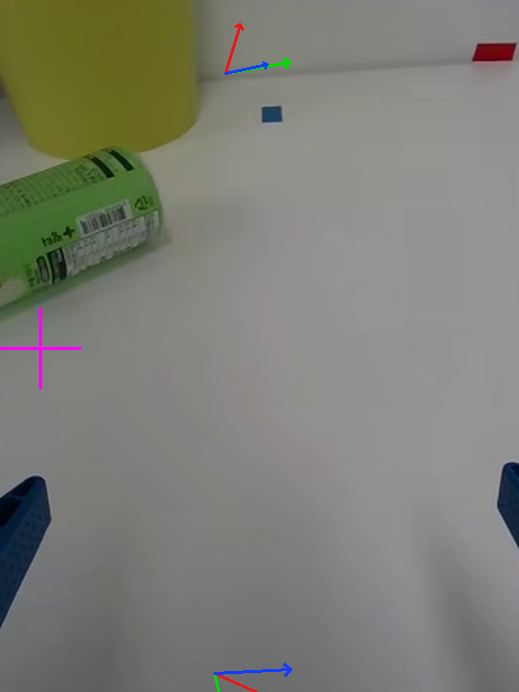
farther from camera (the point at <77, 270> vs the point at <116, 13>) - The point at <116, 13>
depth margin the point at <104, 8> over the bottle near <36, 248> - 88mm
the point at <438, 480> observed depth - 261mm
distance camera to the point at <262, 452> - 278mm
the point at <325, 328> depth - 337mm
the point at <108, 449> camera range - 284mm
